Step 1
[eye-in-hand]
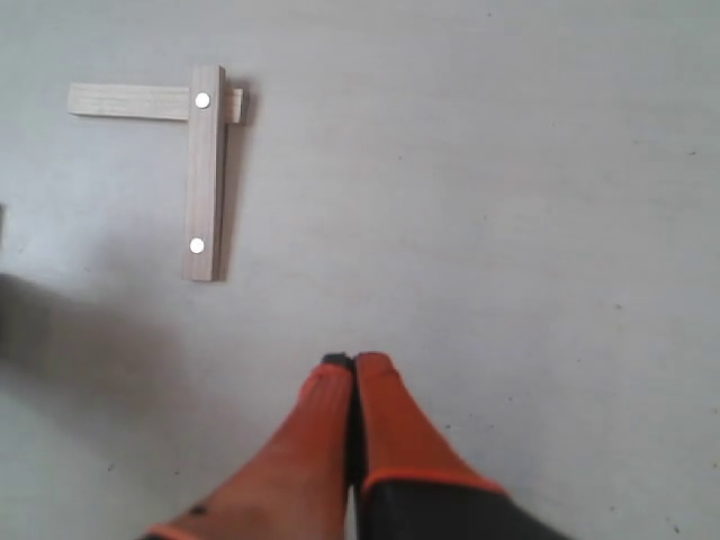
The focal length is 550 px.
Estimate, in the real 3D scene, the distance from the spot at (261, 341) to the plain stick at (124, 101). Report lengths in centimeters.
Roughly 15cm.
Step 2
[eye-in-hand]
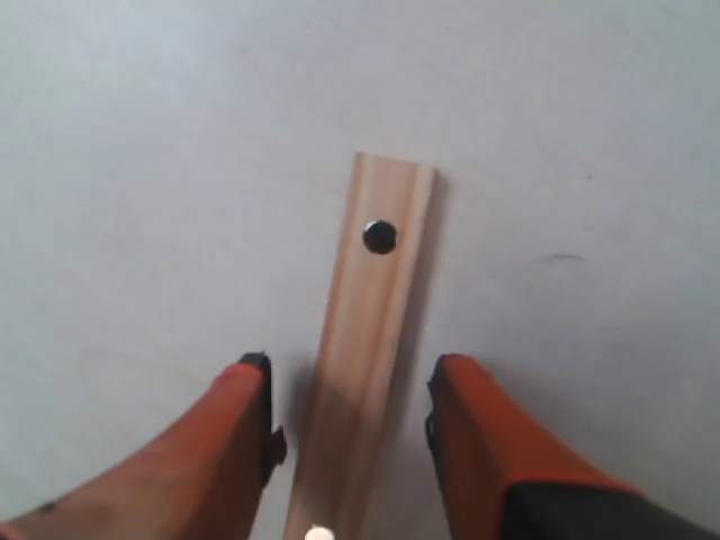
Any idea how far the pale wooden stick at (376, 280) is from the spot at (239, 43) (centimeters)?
Roughly 6cm.
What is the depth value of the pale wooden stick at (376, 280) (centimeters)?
Roughly 12cm.
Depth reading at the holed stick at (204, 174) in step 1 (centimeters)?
Roughly 28cm.
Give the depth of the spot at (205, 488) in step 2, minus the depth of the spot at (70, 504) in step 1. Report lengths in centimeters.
-23cm.
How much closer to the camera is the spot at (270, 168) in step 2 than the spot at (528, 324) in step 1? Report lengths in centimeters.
12cm.
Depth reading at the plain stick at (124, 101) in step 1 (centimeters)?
Roughly 30cm.
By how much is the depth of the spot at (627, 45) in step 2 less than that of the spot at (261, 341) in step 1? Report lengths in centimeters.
16cm.
